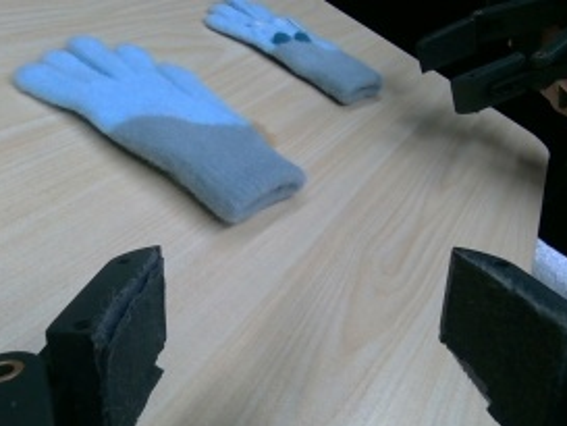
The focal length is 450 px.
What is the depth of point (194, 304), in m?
0.159
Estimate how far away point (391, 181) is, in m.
0.266
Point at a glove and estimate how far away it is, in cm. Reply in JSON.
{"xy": [144, 100], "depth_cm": 20.7}
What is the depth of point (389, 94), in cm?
35.2
